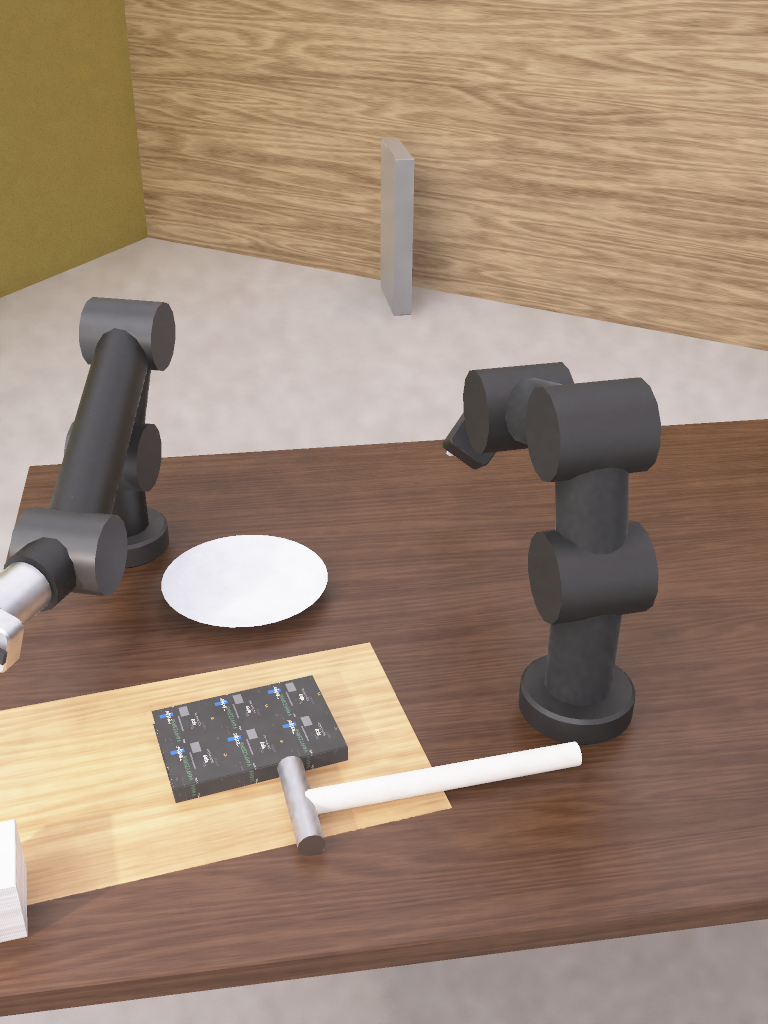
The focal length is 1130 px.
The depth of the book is 46 inches.
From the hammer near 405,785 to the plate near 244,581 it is 17 inches.
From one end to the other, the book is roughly 7 inches.
